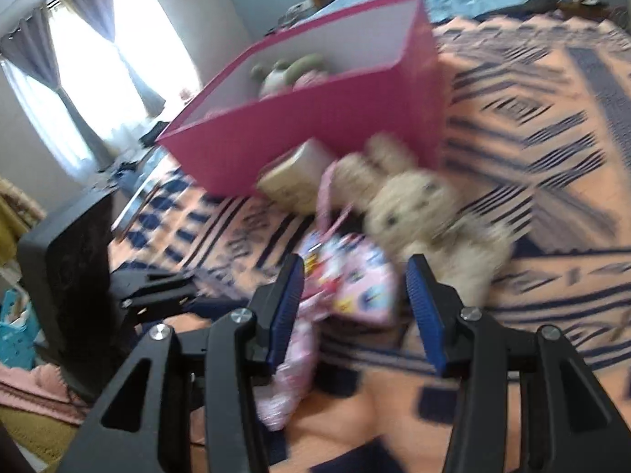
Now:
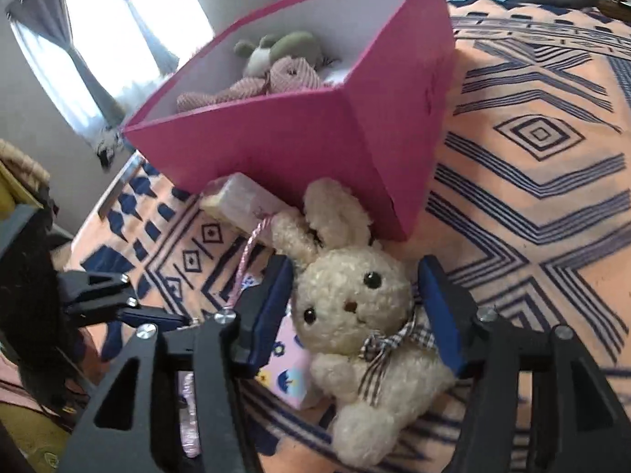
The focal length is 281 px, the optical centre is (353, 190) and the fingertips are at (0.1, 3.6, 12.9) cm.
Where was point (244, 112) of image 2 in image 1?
[303, 96]
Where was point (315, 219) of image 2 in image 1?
[378, 158]
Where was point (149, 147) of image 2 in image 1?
[186, 151]
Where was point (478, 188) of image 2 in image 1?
[478, 149]
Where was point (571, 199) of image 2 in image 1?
[549, 144]
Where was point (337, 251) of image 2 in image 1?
[401, 173]
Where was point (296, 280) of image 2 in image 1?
[368, 206]
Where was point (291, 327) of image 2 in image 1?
[367, 247]
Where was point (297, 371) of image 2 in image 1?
[380, 284]
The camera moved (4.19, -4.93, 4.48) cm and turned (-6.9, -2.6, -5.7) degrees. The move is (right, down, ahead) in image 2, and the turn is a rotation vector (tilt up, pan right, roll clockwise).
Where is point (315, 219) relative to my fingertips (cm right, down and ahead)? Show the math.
Same point in image 1: (378, 158)
Lens distortion: small
Without the rotation = (378, 158) rotated by (6.9, 2.6, 5.7) degrees = (396, 126)
Shift in y = 126 - 219 = -93 px
Pixels from centre = 126 - 190 = -64 px
Depth = (focal length * move down - pixels from centre * move ahead) / shift = (281 * (-4.93) - (-64) * 4.48) / (-93) = (-1385.33 - (-286.72)) / (-93) = -1098.61 / (-93) = 11.8 cm
Right of the camera = (x - centre x) * depth / focal length = (315 - 353) * 11.8 / 281 = -1.6 cm
Down from the camera = (y - centre y) * depth / focal length = (219 - 190) * 11.8 / 281 = 1.2 cm
From the fingertips = (right, down, depth) - fingertips = (-1.6, 1.2, 11.8) - (0.1, 3.6, 12.9) = (-1.7, -2.4, -1.1) cm
If I closed now, would that point be between the fingertips? no
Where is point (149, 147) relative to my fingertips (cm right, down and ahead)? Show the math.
Same point in image 1: (186, 151)
Lens distortion: too large to triangulate
Depth by eye ~ 20.8 cm
Right of the camera ~ -18.9 cm
Down from the camera ~ -4.1 cm
From the fingertips = (right, down, depth) - fingertips = (-18.9, -4.1, 20.8) - (0.1, 3.6, 12.9) = (-19.0, -7.7, 7.9) cm
If I closed now, would that point be between the fingertips? no
